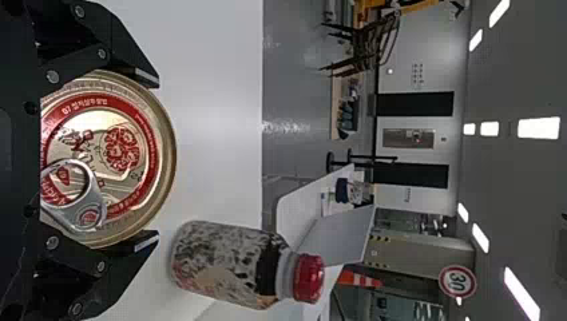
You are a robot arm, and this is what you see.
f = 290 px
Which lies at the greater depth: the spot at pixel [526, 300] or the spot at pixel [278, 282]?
spot at pixel [526, 300]

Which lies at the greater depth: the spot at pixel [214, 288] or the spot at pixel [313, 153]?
spot at pixel [313, 153]

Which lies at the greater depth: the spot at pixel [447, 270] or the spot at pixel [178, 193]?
spot at pixel [447, 270]

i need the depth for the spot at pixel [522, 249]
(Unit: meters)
4.19

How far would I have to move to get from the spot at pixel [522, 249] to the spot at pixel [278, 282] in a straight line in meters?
5.43

